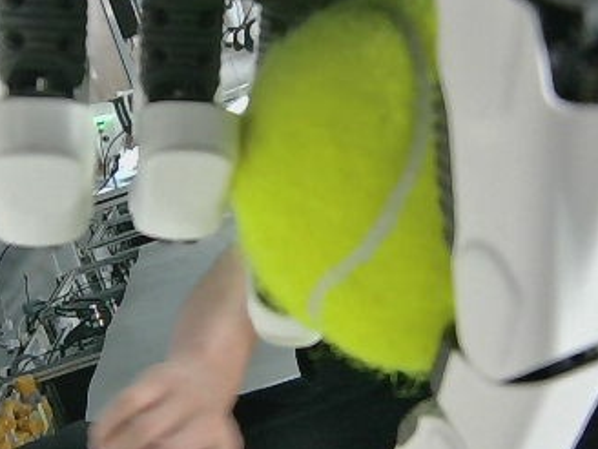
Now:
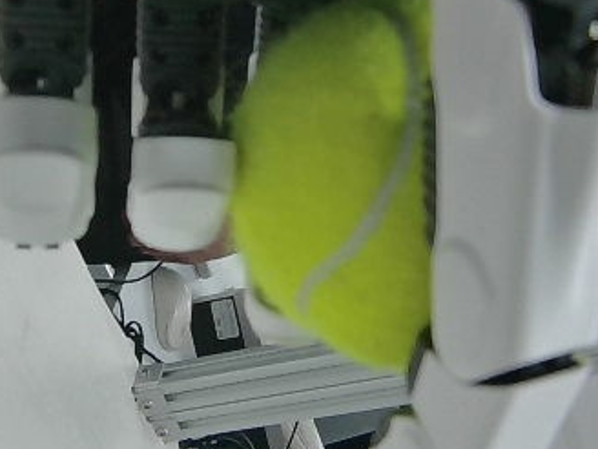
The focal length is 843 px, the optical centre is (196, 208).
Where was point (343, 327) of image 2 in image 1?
moved
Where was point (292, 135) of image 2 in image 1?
moved
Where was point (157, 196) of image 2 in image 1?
moved
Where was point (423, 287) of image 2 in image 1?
moved
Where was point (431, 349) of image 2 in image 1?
on the gripper
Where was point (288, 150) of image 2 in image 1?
moved
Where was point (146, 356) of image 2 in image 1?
out of view
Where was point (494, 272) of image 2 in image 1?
moved
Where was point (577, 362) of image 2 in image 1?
on the gripper
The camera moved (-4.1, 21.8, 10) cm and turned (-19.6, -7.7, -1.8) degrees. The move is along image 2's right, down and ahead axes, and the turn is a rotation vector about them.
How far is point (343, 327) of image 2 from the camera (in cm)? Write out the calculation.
In image 1: it moved, so can't triangulate
Depth ~ 12.2 cm
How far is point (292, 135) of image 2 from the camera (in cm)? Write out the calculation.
In image 1: it moved, so can't triangulate
Depth ~ 11.6 cm
